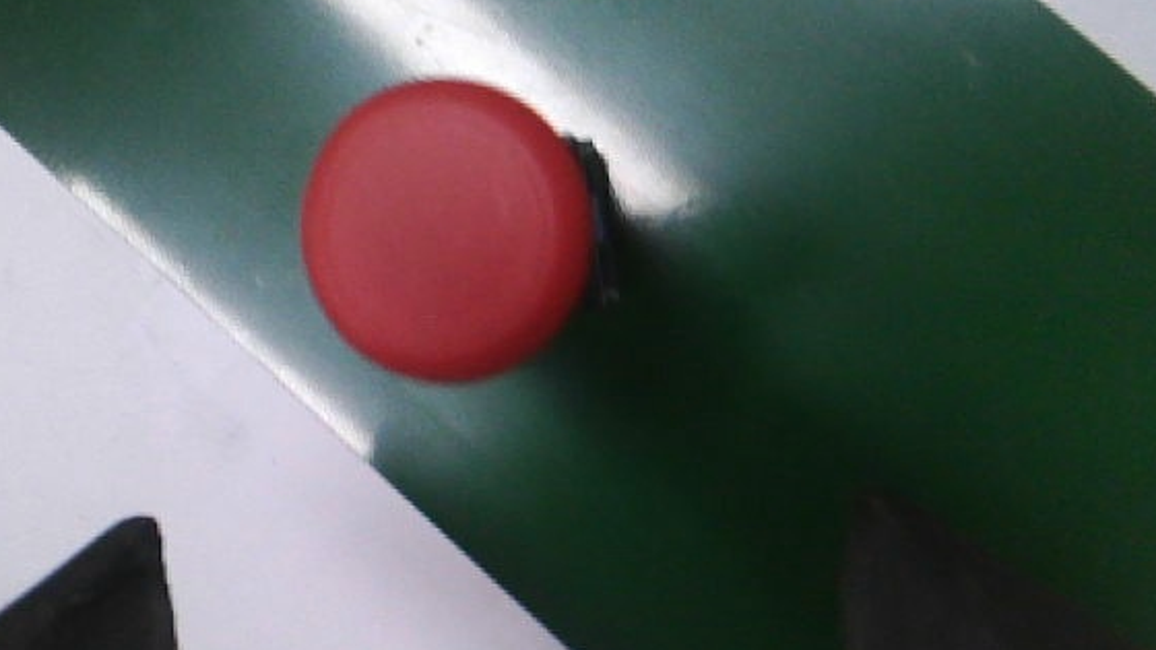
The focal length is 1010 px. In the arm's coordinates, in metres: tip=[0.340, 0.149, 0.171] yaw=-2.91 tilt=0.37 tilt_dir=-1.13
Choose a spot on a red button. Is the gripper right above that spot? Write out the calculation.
Red button: pixel (446, 207)
Going straight down, the gripper lands at: (555, 467)
Gap right in the picture ≈ -0.006 m
Gap up in the picture ≈ 0.043 m
Picture right, in the arm's axes = (cos(yaw), sin(yaw)) = (cos(-2.91), sin(-2.91)) = (-0.973, -0.230)
Picture up, in the arm's axes = (-sin(yaw), cos(yaw)) = (0.230, -0.973)
Move = gap right · picture right + gap up · picture up = -0.006 · (-0.973, -0.230) + 0.043 · (0.230, -0.973) = (0.016, -0.040) m
Target = tip + move = (0.340, 0.149) + (0.016, -0.040) = (0.356, 0.109) m
Length of the move = √(0.016² + (-0.040)²) = 0.043 m
Lined up (within 0.02 m)? 0.043 ≥ 0.02, so no
